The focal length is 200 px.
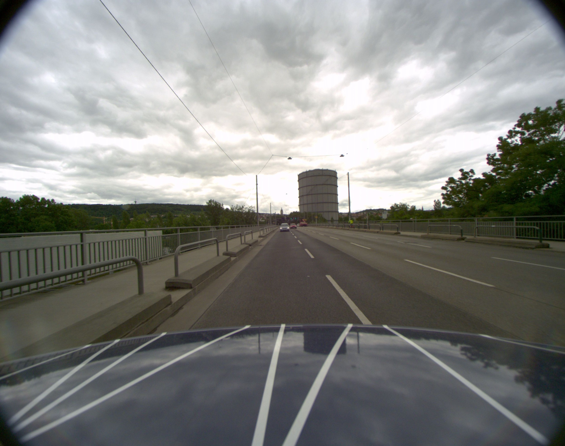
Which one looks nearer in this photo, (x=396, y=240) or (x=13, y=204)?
(x=396, y=240)

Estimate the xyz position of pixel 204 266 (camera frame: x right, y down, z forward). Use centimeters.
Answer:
(-294, 153, 735)

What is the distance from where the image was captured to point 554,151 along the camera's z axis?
10.9 metres

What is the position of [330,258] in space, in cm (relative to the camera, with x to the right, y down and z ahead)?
(216, 152, 909)

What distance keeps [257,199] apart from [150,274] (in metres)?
36.9

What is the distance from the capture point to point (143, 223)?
155ft

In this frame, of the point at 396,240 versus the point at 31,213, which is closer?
the point at 396,240

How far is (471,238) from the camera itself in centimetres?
1379

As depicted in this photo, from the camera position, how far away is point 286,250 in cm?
1220

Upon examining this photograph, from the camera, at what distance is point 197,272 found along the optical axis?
5.66m

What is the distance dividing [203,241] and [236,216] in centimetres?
2856

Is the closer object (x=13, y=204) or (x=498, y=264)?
(x=498, y=264)

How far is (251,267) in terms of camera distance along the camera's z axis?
300 inches

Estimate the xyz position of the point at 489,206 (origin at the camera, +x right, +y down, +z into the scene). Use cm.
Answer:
(1458, -129, 1402)

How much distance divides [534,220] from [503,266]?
10542 mm

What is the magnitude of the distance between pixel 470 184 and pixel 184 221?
4571 cm

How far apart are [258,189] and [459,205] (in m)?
33.5

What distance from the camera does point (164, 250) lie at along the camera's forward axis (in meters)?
8.31

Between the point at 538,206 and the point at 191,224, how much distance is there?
47271 mm

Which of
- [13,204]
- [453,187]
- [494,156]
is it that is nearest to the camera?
[494,156]

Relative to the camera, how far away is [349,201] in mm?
42523

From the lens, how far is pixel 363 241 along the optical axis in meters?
15.3

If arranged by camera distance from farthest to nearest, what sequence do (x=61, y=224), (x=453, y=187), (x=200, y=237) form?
(x=61, y=224) → (x=453, y=187) → (x=200, y=237)
